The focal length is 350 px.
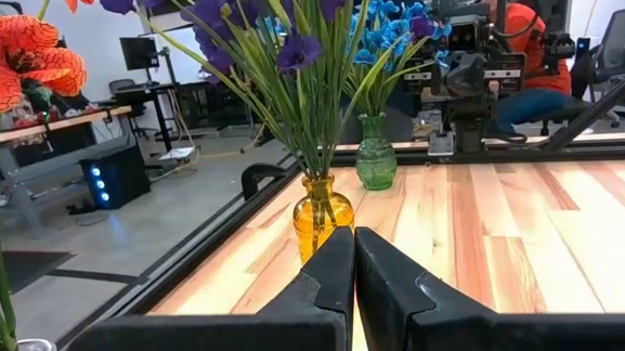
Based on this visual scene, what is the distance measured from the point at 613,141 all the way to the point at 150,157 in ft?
15.174

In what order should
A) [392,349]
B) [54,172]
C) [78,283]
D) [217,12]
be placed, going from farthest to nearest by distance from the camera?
[54,172], [78,283], [217,12], [392,349]

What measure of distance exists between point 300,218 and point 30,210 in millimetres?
3481

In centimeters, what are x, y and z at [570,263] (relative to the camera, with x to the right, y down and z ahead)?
(27.9, 9.5, 36.8)

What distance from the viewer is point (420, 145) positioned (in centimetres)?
86.5

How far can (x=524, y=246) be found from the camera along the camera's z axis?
0.410 meters

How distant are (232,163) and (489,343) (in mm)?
4375

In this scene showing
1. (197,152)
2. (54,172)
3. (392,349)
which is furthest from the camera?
(197,152)

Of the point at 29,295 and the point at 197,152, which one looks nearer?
the point at 29,295

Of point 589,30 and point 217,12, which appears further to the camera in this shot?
point 589,30

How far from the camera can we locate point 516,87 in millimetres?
512

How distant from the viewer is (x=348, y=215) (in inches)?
14.55

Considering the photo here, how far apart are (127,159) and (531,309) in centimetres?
371.7

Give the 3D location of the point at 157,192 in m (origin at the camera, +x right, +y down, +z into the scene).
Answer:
(-1.602, 0.175, 3.648)

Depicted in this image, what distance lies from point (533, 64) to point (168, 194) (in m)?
3.258

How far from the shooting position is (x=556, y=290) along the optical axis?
0.333 m

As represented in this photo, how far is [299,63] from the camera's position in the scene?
0.257 metres

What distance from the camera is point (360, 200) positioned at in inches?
23.81

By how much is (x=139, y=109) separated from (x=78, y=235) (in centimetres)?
172.9

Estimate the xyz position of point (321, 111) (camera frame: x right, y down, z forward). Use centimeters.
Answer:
(0.8, -5.6, 30.9)

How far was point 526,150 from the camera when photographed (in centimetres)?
67.2

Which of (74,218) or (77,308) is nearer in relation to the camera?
(77,308)

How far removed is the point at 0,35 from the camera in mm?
121
